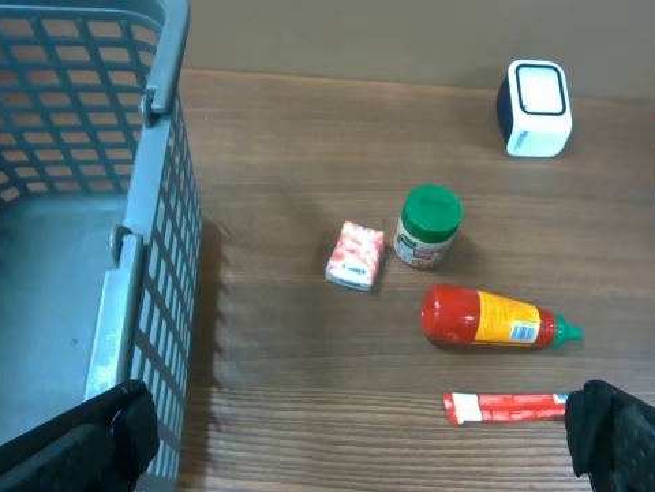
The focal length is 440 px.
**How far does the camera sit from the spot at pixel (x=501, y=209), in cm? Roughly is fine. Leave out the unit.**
59

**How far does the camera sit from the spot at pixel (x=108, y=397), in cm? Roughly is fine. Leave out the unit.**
9

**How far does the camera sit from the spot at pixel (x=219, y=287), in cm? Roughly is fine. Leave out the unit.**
52

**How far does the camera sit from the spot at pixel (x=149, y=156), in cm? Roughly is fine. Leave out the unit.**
26

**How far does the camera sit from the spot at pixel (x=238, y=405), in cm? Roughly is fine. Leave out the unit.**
45

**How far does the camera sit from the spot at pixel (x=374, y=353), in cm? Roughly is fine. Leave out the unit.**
48

